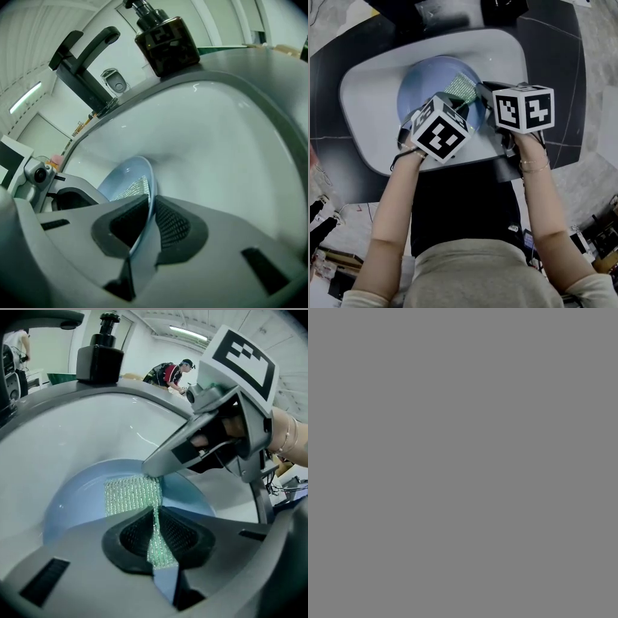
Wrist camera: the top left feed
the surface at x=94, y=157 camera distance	274 mm
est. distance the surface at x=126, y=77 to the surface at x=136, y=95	2890 mm
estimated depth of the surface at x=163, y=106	116 mm
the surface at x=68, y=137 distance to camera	3040 mm
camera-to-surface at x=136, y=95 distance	115 mm
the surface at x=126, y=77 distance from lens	2006 mm
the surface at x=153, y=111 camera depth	126 mm
